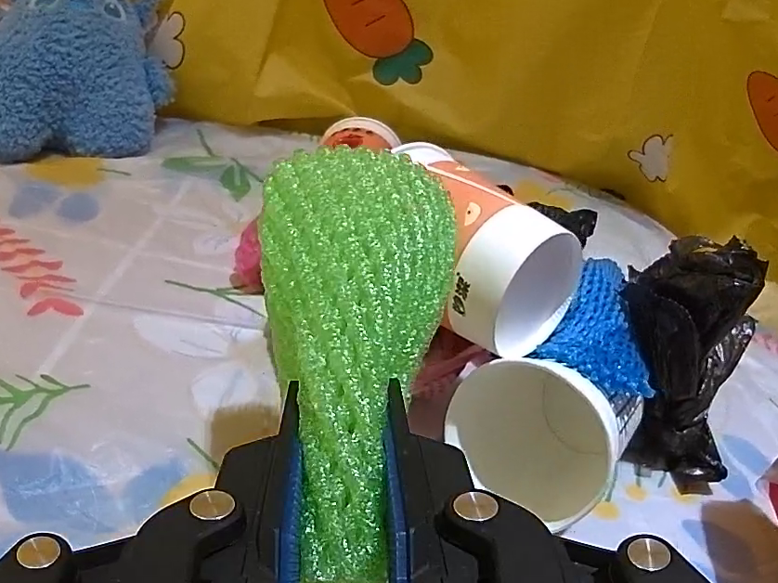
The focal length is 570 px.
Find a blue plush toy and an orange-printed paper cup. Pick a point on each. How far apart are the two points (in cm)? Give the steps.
Blue plush toy: at (64, 73), depth ~ 40.2 cm
Orange-printed paper cup: at (379, 132), depth ~ 44.1 cm
Gap in the image plane ~ 26.0 cm
Depth gap = 44.1 - 40.2 = 3.9 cm
Distance = sqrt(gap in the image plane**2 + depth gap**2) = sqrt(26.0**2 + 3.9**2) = 26.3 cm
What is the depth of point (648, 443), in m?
0.254
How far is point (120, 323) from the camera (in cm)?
26.1
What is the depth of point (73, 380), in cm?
21.8
